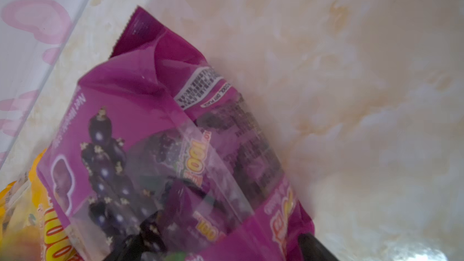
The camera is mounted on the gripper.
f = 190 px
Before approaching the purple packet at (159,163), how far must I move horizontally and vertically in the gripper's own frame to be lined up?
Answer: 2.5 centimeters to the left, 4.1 centimeters up
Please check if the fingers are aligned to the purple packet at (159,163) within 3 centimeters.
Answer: no
